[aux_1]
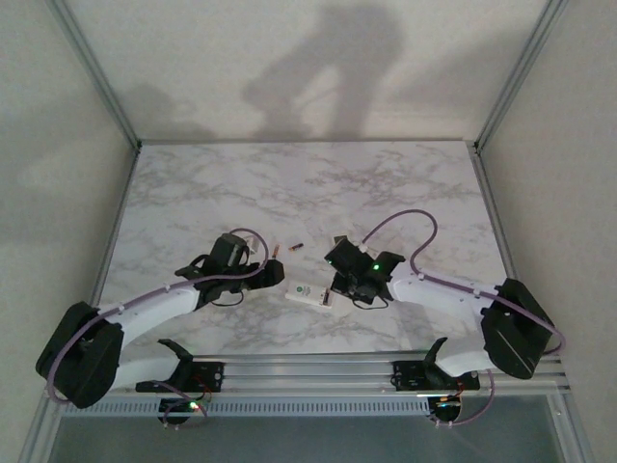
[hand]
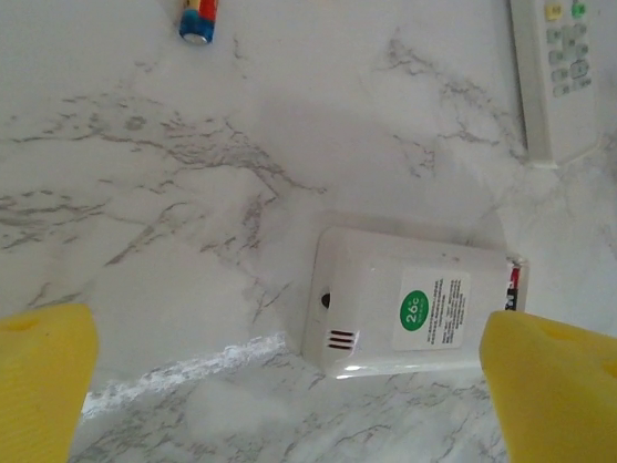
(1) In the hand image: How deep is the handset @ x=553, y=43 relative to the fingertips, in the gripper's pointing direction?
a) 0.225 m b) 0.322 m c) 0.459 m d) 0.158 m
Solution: d
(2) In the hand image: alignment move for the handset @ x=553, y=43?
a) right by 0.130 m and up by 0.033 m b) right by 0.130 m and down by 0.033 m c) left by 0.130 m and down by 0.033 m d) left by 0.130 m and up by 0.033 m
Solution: a
